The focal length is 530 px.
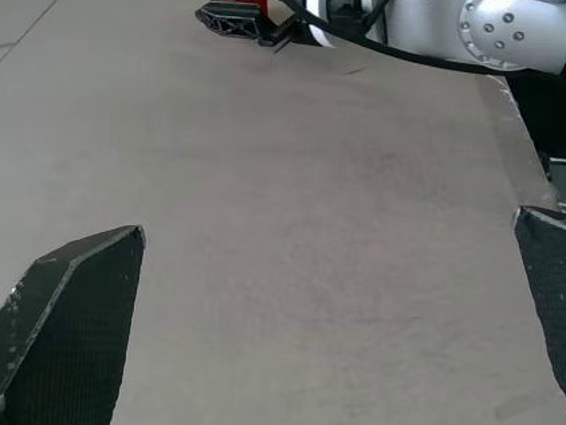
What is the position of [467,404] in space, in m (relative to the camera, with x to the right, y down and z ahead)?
(0.075, 0.078, 0.213)

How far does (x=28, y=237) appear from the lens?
28.5 cm

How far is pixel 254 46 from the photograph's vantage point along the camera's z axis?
0.425 metres

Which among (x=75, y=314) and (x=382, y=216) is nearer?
(x=75, y=314)

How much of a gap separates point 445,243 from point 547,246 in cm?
19.1

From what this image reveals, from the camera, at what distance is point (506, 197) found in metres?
0.299

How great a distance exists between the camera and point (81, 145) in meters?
0.342

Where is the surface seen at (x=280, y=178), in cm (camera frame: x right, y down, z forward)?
(-0.1, -2.0, 31.6)

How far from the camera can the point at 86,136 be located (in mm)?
349

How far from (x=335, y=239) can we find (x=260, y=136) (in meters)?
0.100

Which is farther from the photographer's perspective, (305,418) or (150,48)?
(150,48)

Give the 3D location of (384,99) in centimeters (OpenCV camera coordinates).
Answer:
(7.1, -7.9, 36.9)

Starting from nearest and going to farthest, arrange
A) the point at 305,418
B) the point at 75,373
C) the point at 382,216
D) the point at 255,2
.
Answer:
the point at 75,373
the point at 305,418
the point at 382,216
the point at 255,2

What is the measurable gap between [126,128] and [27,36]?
17.5 cm

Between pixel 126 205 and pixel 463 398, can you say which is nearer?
pixel 463 398

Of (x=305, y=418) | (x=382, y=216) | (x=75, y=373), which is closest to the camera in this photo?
(x=75, y=373)

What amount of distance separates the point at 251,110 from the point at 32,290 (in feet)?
1.005

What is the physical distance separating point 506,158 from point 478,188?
0.035m

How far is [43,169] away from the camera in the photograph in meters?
0.325

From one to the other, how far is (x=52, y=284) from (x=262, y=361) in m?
0.171

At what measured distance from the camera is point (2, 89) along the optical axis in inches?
15.40

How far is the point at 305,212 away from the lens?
11.61 inches

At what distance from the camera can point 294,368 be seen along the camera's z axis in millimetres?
227
